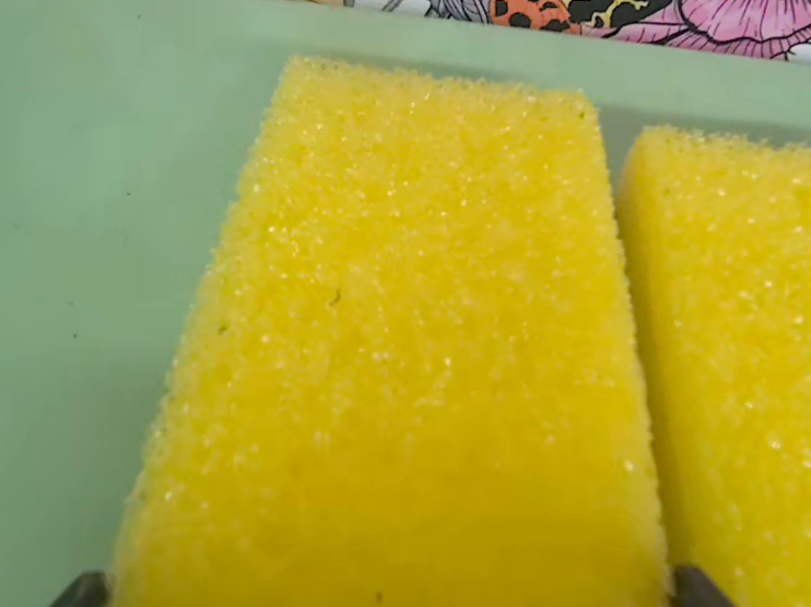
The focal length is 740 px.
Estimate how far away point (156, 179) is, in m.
0.17
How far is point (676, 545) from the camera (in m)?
0.10
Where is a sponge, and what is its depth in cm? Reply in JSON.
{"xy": [392, 550], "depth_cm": 9.0}
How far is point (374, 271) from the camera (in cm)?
12.0
